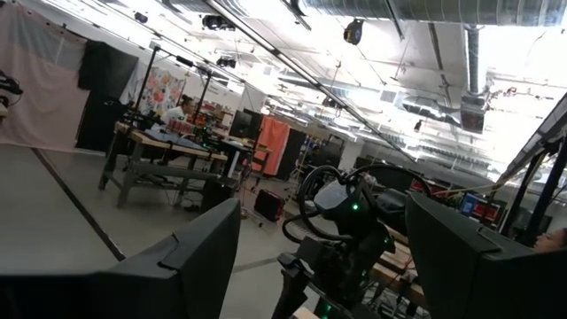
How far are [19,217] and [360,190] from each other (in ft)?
9.80

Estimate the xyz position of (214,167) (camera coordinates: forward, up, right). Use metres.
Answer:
(4.250, -0.091, -1.042)

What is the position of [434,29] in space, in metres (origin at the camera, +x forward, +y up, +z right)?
(3.336, 1.551, 1.754)

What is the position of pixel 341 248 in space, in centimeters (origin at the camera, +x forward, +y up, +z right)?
(40.5, -12.3, 8.0)

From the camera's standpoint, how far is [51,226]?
2.35 m

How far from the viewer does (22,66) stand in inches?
146.79

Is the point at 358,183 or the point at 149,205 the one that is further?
the point at 149,205

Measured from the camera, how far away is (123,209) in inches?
124.39

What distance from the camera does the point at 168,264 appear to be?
6.1 centimetres

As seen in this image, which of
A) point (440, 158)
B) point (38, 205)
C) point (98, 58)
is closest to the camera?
point (38, 205)

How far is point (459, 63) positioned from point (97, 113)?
5.32 metres

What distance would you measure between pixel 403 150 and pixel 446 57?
80.60 inches

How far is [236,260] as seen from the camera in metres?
2.99

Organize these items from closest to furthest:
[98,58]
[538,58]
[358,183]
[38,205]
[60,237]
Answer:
[358,183]
[60,237]
[38,205]
[538,58]
[98,58]

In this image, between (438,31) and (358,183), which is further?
(438,31)

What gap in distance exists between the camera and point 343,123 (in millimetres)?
5835

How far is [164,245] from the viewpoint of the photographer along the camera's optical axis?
0.07m

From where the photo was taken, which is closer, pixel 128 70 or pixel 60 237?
pixel 60 237

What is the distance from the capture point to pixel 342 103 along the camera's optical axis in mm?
5640

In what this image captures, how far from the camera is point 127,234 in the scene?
2670mm

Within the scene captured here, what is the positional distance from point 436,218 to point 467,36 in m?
3.46

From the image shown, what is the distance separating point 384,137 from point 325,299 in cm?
551.6

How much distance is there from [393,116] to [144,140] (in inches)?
172.49
